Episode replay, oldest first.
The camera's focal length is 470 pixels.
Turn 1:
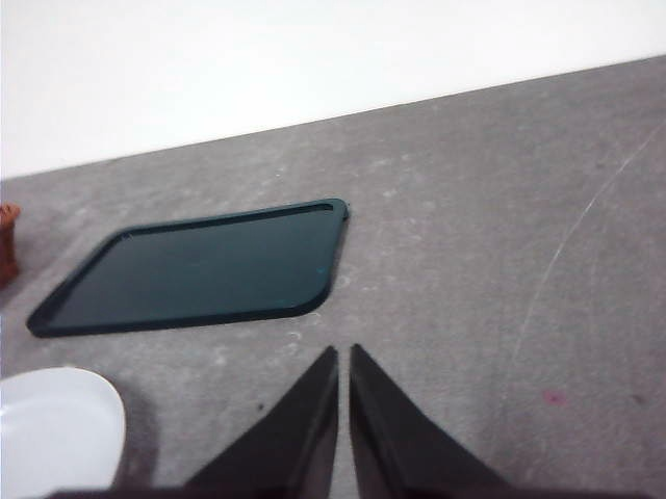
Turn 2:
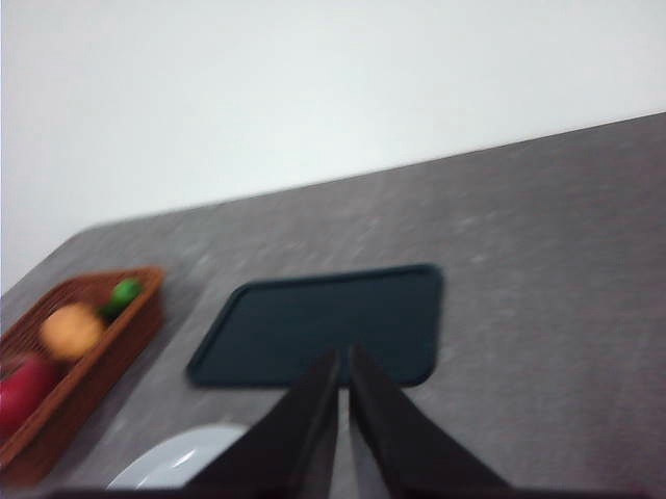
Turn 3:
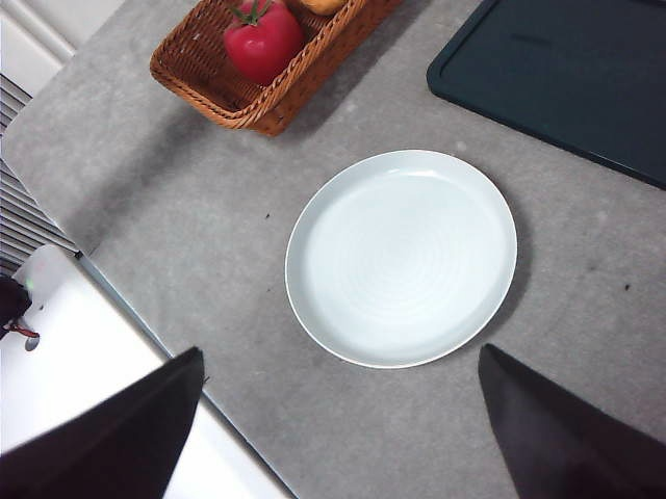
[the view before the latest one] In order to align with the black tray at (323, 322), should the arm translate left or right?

Looks like left.

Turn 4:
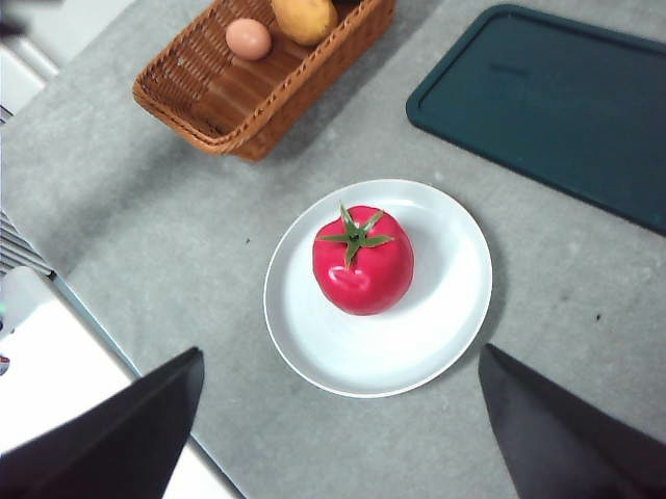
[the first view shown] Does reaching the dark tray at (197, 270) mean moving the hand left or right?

Should be left.

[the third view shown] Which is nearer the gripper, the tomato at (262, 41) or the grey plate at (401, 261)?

Closer one's the grey plate.

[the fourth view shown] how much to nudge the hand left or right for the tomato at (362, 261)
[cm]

Estimate: 1.5 centimeters to the right.

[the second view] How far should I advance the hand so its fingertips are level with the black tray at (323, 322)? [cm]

Roughly 33.3 centimeters ahead of the tips.

